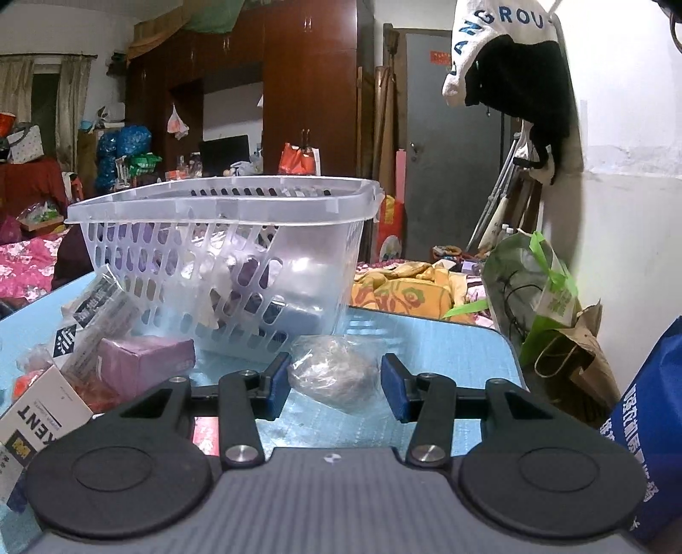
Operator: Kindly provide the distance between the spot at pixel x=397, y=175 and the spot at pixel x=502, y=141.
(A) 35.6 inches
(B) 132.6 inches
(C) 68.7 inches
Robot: A
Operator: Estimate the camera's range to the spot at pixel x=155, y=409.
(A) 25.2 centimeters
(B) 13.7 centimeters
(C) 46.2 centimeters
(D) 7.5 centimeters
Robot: D
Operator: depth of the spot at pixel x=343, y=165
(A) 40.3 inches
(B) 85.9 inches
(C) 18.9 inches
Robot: B
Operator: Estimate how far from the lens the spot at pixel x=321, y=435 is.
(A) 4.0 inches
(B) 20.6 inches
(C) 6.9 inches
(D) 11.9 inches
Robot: C
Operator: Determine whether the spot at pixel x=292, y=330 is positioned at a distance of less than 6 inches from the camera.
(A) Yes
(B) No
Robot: B
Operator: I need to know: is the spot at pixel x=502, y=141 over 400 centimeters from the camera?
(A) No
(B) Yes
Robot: A
